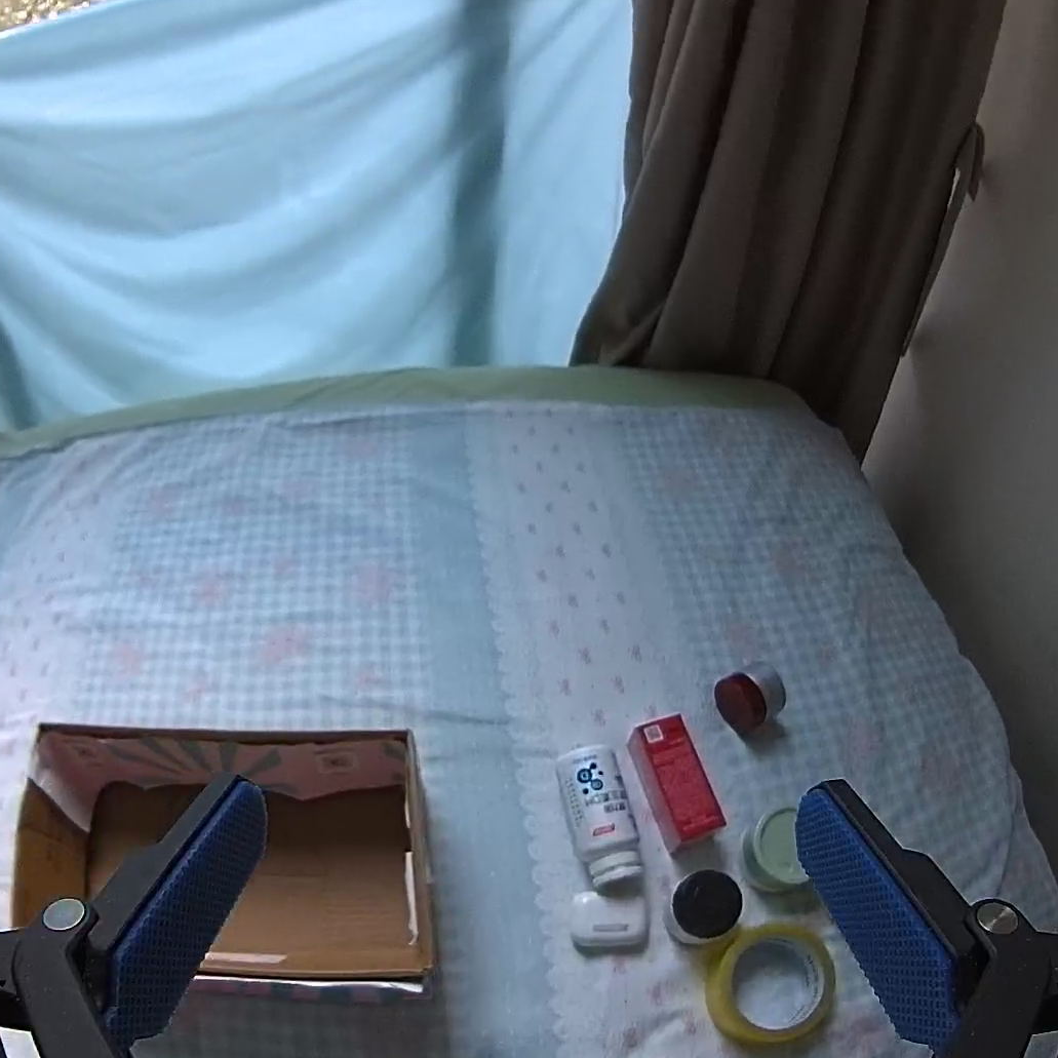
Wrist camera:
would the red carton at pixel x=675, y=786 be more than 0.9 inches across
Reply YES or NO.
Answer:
YES
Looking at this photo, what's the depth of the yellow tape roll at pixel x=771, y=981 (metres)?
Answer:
0.411 metres
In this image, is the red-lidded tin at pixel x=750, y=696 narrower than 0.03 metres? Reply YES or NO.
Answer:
NO
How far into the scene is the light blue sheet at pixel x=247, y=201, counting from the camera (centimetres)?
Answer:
72.5 centimetres
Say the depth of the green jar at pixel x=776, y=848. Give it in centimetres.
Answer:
44.4 centimetres
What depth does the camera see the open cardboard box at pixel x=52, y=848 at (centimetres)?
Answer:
36.1 centimetres
